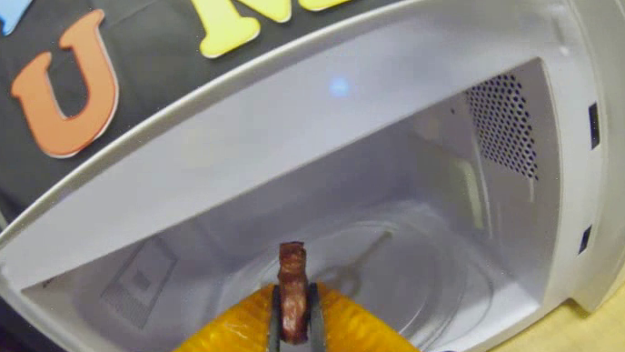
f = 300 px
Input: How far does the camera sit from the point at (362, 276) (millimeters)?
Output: 265 millimeters.
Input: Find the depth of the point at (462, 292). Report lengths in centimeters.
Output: That's 19.3 centimeters.
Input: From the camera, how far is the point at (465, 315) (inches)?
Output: About 6.8 inches from the camera.
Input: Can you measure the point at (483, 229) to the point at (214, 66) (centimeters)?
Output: Estimated: 50.4 centimeters.
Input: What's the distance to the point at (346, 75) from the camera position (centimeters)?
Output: The point at (346, 75) sits about 6.7 centimeters away.
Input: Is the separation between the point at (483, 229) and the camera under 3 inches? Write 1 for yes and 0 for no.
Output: 0
